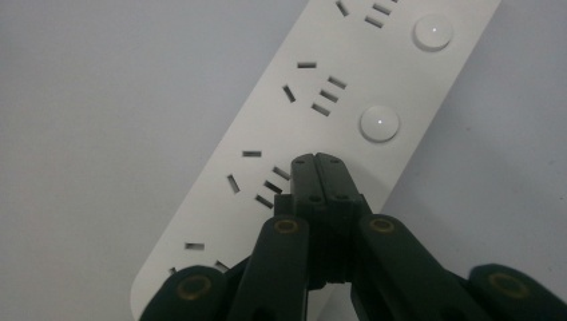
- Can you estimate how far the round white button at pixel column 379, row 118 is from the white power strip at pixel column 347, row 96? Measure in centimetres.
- 1.5 cm.
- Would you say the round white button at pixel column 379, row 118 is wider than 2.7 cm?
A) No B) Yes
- A)
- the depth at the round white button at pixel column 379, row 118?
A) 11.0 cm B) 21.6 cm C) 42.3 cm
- A)
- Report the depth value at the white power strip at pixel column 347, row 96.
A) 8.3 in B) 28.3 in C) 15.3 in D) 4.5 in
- D)
